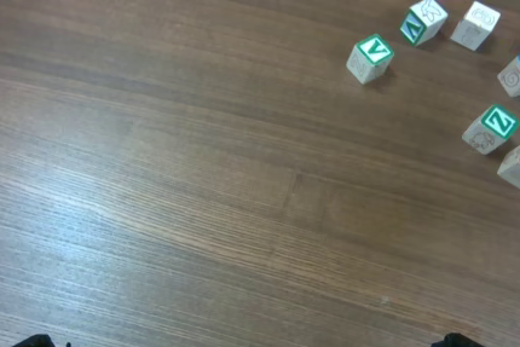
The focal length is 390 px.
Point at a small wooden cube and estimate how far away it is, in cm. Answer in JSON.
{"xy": [371, 56], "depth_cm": 38.3}
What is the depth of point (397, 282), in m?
0.342
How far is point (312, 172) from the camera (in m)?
0.370
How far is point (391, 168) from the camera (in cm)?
37.7
